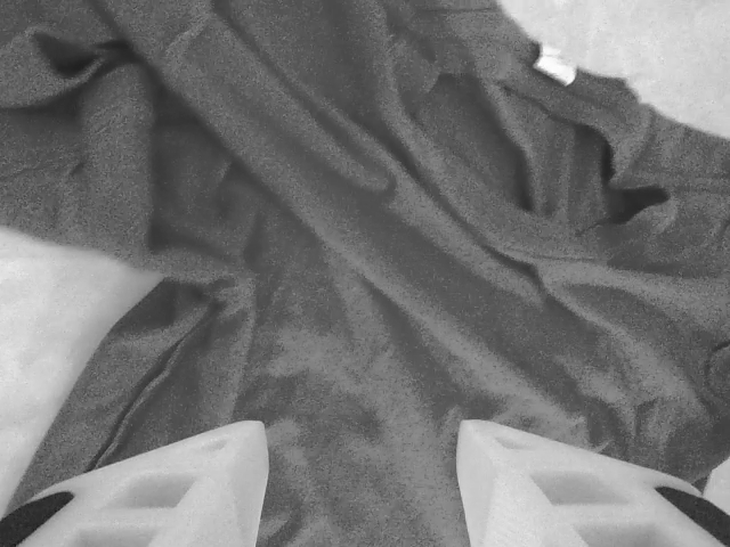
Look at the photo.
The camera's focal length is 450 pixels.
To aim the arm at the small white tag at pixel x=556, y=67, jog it 109 mm right and 68 mm up.
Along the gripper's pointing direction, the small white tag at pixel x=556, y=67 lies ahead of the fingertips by 202 mm.
